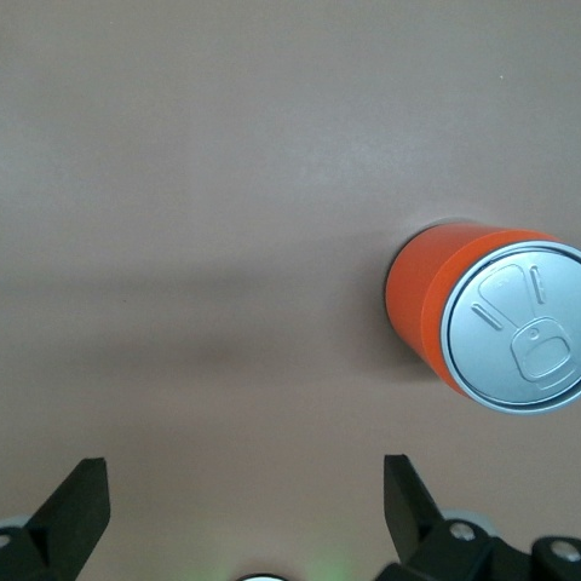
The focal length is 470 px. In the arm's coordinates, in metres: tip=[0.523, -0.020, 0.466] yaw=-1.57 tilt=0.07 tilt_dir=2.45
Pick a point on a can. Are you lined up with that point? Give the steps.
Can: at (510, 311)
Going straight down, the gripper lands at: (281, 277)
Gap right in the image ≈ 0.214 m
Gap up in the image ≈ -0.005 m
Image right, in the arm's axes = (cos(yaw), sin(yaw)) = (cos(-1.57), sin(-1.57)) = (0.001, -1.000)
Image up, in the arm's axes = (-sin(yaw), cos(yaw)) = (1.000, 0.001)
Move = gap right × image right + gap up × image up = 0.214 × (0.001, -1.000) + (-0.005) × (1.000, 0.001) = (-0.005, -0.214) m
Target = tip + move = (0.523, -0.020) + (-0.005, -0.214) = (0.518, -0.234) m
Distance to move = √((-0.005)² + (-0.214)²) = 0.214 m
Lined up (within 0.02 m)? 0.214 ≥ 0.02, so no
